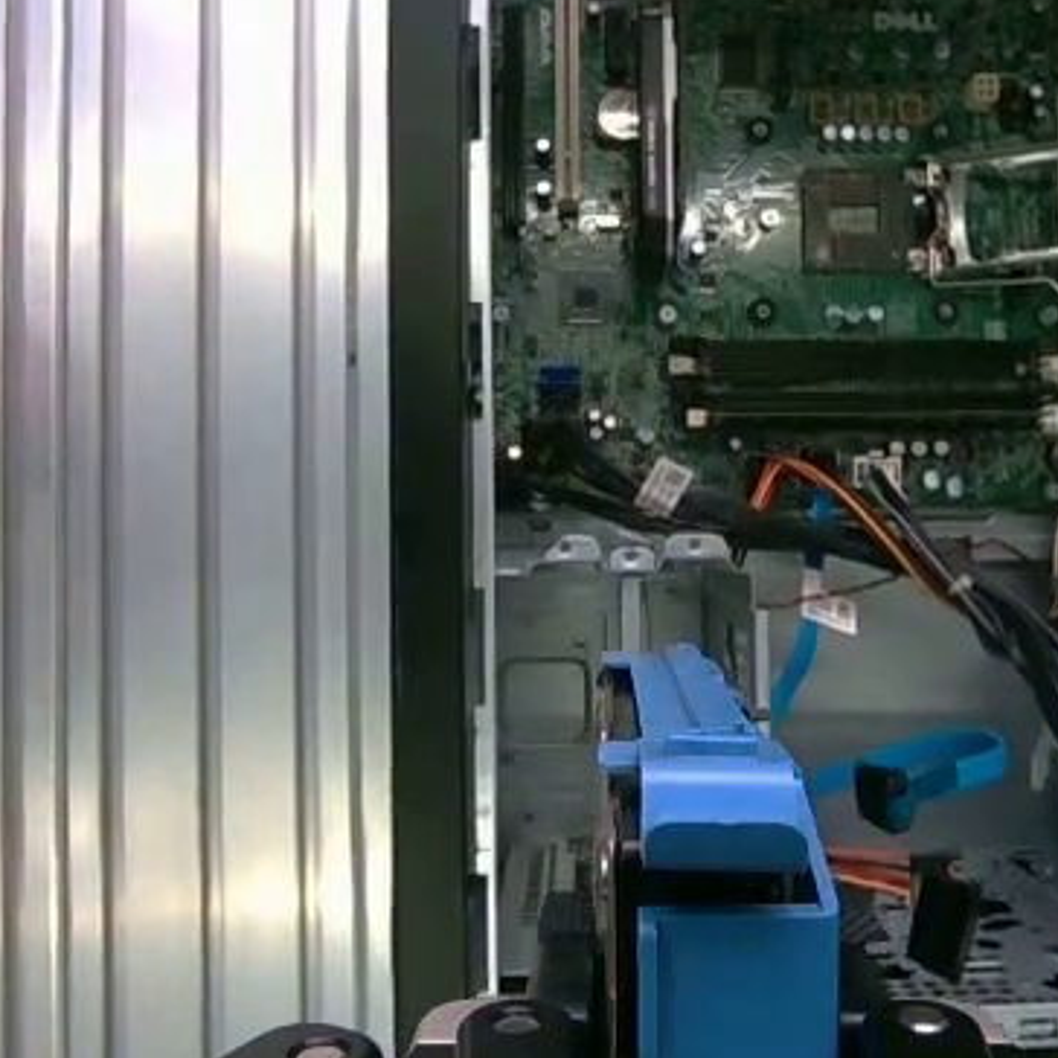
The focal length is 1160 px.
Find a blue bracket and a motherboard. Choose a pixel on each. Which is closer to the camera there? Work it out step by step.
Blue bracket: at (736, 969), depth ~ 11.5 cm
Motherboard: at (789, 228), depth ~ 46.9 cm
Compare the depths: 11.5 < 46.9
Closer: blue bracket
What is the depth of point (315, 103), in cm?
48.4
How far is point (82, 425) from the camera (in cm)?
47.5
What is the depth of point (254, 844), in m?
0.47
